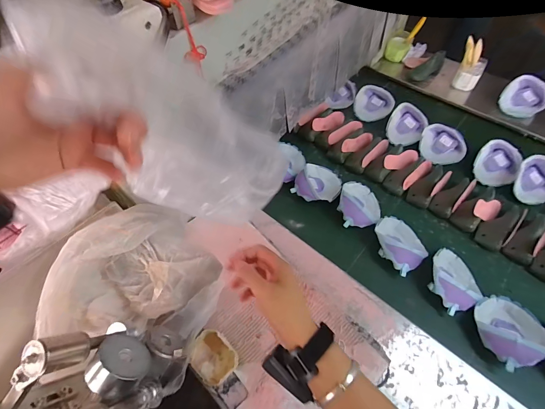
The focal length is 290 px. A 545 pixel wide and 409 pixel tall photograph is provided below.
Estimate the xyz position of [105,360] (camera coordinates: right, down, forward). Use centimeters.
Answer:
(-15.8, 14.7, 27.8)

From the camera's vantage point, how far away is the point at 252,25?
59.2 centimetres

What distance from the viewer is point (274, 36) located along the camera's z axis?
0.654 metres

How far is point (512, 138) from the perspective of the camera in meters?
0.999

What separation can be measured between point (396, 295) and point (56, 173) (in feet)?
2.439

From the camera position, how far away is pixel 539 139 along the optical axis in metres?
0.962

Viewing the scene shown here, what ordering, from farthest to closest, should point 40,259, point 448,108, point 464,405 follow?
point 448,108 → point 464,405 → point 40,259

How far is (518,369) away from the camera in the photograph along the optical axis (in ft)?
1.973

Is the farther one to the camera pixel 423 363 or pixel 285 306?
pixel 423 363

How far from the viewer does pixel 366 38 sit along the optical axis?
100.8cm

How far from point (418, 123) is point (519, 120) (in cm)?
36.2

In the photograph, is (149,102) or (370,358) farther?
(370,358)

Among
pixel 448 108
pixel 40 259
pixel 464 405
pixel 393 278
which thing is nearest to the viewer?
pixel 40 259

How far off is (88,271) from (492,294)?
0.885 meters

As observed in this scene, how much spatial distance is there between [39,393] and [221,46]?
590 millimetres

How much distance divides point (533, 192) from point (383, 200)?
17.41 inches

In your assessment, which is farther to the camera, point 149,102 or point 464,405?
point 464,405

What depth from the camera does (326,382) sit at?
1.028 ft

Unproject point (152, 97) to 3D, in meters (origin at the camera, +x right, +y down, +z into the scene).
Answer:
(-0.209, -0.186, 0.513)

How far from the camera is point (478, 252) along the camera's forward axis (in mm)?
786

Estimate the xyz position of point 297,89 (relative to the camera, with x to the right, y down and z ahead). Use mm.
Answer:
(71, -332, 851)

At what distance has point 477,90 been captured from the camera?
109.9cm

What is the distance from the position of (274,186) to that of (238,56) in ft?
1.035
